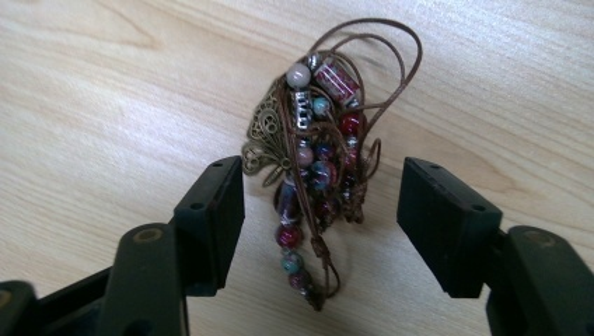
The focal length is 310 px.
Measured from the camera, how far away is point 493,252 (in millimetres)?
66

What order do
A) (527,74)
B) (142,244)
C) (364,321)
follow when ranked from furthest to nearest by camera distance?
(364,321) > (527,74) > (142,244)

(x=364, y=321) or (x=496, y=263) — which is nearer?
(x=496, y=263)

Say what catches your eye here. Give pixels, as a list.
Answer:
- beaded bracelet (315, 153)

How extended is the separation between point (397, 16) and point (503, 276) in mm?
85

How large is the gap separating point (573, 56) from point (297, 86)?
93 mm

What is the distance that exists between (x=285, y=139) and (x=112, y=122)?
71 mm

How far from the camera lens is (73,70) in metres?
0.117

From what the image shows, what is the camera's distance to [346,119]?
0.103m

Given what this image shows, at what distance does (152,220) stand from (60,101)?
5.9 centimetres

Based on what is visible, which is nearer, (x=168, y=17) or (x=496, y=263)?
(x=496, y=263)

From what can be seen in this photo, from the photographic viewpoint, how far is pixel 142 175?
0.402 ft

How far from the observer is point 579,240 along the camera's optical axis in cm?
11.2

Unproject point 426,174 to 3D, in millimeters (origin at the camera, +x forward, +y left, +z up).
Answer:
(82, -35, -2)

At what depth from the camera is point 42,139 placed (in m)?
0.124

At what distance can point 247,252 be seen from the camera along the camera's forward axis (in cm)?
12.6

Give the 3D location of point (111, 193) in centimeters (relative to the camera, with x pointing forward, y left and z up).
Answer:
(12.5, 7.7, -1.1)

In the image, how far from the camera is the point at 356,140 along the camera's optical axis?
104 mm
